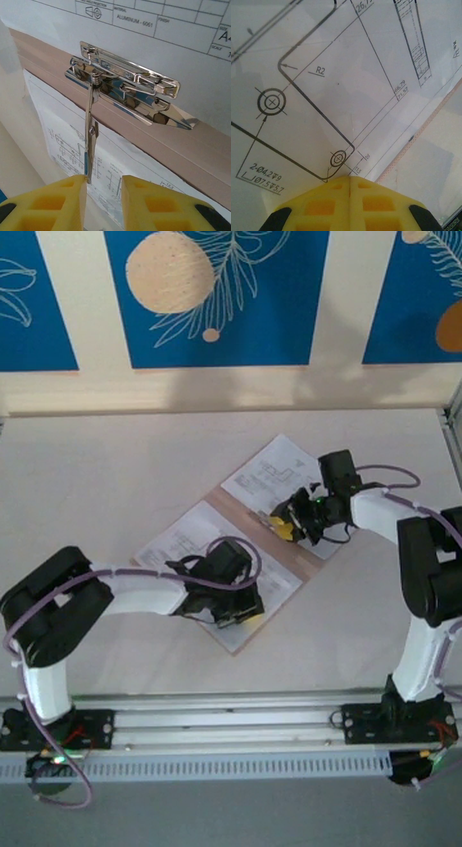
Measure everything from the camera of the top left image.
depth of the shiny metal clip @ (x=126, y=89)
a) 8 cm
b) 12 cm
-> b) 12 cm
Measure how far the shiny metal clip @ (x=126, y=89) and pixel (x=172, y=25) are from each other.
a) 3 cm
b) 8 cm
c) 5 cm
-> c) 5 cm
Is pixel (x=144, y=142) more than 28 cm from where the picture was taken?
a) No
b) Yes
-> a) No
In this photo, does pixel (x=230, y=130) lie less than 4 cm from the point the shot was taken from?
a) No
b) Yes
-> a) No
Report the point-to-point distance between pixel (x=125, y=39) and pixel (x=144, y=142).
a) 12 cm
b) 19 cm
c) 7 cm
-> c) 7 cm
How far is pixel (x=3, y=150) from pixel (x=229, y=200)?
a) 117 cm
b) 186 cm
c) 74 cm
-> c) 74 cm
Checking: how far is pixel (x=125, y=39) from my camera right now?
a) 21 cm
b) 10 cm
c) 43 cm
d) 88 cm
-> b) 10 cm
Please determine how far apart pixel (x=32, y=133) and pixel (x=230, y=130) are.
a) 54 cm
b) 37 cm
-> b) 37 cm
